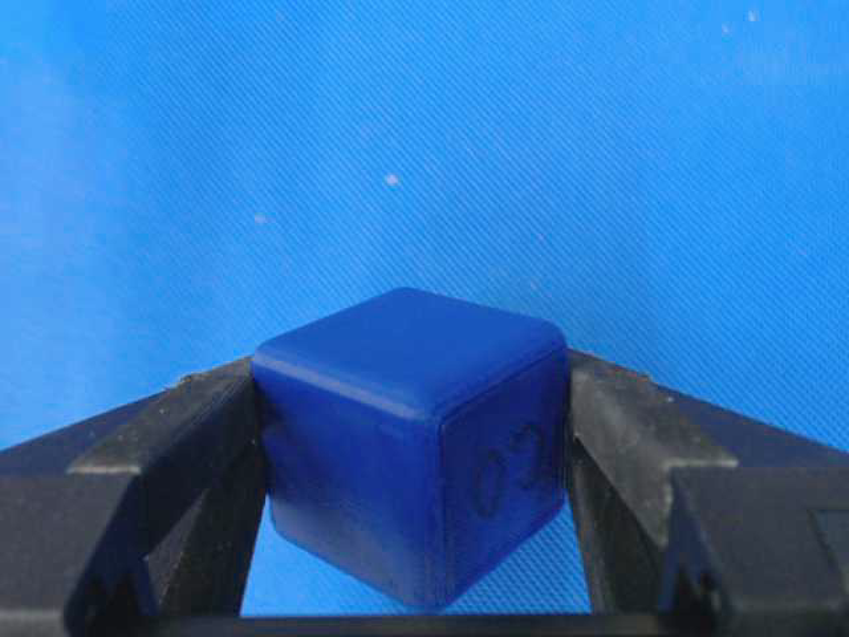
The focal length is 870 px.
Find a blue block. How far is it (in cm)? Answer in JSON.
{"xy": [411, 439], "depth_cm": 12.0}
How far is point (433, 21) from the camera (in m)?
0.210
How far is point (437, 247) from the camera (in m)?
0.198
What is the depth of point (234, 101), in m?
0.211
